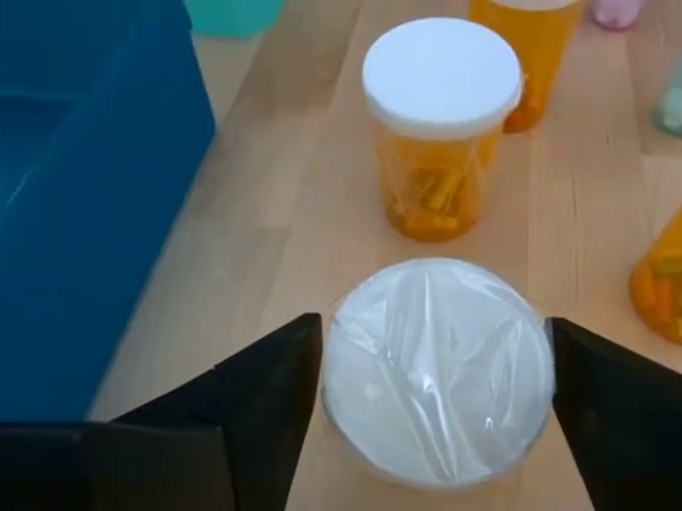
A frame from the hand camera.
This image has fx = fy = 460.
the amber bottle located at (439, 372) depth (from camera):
91 mm
